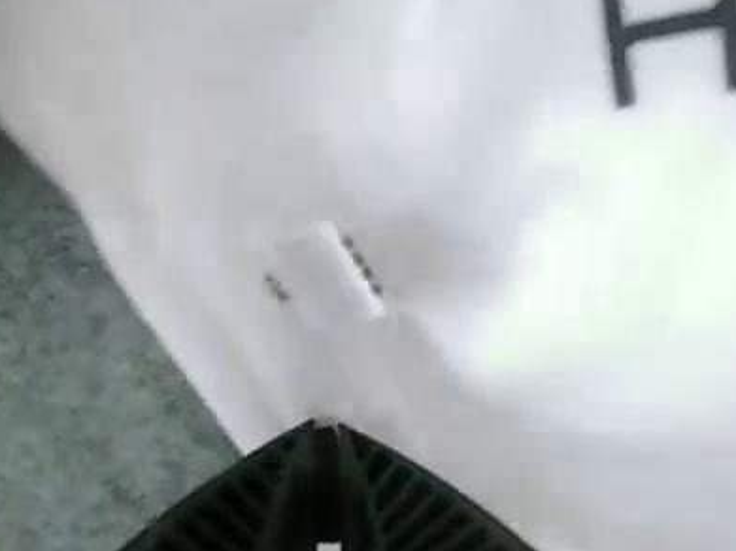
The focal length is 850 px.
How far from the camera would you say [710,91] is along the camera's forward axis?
0.133m

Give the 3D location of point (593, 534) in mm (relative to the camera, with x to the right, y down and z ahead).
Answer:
(45, 52, 169)

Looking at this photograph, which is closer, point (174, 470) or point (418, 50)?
point (418, 50)

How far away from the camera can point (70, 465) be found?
0.675ft

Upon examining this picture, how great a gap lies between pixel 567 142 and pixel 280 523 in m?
0.076

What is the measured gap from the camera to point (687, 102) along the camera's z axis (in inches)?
5.28

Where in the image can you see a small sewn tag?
(331, 268)

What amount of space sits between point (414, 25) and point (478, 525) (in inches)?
3.02

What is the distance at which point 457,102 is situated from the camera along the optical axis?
0.458 ft

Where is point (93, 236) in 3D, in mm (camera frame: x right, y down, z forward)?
(-54, -7, 170)

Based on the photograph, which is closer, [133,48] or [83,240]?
[133,48]

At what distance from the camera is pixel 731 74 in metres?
0.131

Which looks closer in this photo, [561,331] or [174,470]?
[561,331]

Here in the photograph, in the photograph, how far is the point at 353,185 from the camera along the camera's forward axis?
14.7cm

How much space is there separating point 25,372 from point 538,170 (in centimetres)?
12.2

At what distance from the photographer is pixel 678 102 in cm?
13.4

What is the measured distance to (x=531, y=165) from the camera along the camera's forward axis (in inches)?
5.60

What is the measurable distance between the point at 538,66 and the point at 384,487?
2.72 inches
